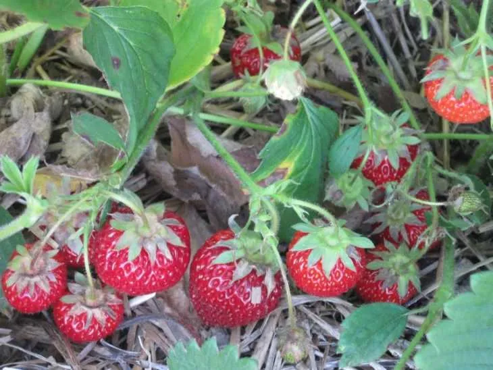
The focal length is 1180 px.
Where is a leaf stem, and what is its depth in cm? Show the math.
Pixel: (437, 302)
Edges: (403, 368), (452, 242)
Apparent size = √((452 - 403)² + (368 - 242)²) = 135 px
Physical size ≈ 5.1 cm
Depth = focal length · physical size / apparent size = 1180 · 5.1 / 135 = 44.6 cm
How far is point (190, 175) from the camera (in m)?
0.493
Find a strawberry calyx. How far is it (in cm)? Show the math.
Pixel: (330, 244)
Edges: (298, 240), (373, 247)
Apparent size = √((373 - 298)² + (247 - 240)²) = 75 px
Physical size ≈ 2.7 cm
Depth = focal length · physical size / apparent size = 1180 · 2.7 / 75 = 42.5 cm
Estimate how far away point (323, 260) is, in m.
0.420
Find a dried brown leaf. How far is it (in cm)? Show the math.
Pixel: (196, 172)
Edges: (152, 141), (238, 210)
Apparent size = √((238 - 152)² + (210 - 141)²) = 110 px
Physical size ≈ 4.6 cm
Depth = focal length · physical size / apparent size = 1180 · 4.6 / 110 = 49.3 cm
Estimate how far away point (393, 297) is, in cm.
46.4
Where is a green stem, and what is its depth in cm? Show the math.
Pixel: (279, 261)
Edges: (269, 200), (293, 325)
Apparent size = √((293 - 269)² + (325 - 200)²) = 127 px
Physical size ≈ 4.4 cm
Depth = focal length · physical size / apparent size = 1180 · 4.4 / 127 = 40.9 cm
